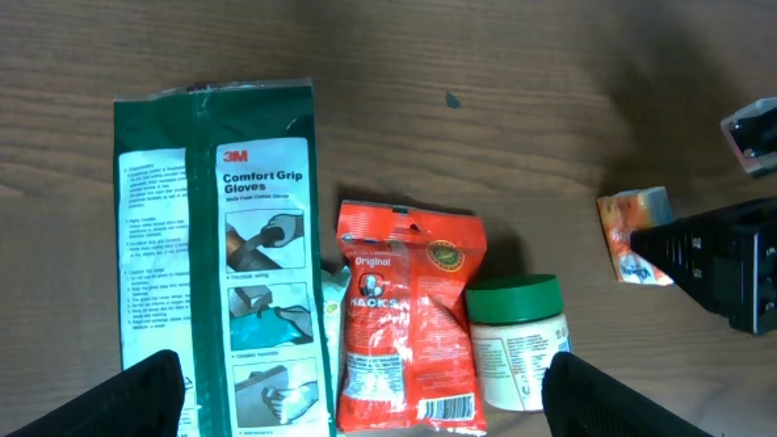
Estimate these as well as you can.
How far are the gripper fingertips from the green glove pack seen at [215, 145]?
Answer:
The green glove pack is 22.6 cm away.
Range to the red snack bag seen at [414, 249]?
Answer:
It's about 30.2 cm away.
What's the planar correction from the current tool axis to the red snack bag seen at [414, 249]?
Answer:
Move 3.8 cm to the right and 7.6 cm down.
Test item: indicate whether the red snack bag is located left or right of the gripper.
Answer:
My answer: right.
